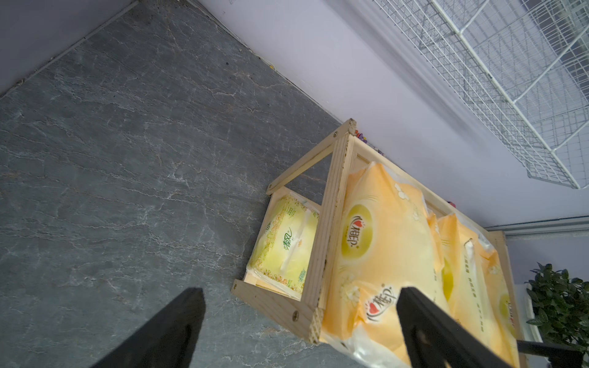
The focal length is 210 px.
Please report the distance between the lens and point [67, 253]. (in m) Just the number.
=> 0.249
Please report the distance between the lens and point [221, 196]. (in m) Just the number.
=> 0.351
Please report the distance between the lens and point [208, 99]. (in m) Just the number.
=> 0.389
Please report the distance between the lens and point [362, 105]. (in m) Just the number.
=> 0.521
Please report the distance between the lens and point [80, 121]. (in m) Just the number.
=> 0.289
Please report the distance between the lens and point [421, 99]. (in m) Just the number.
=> 0.472
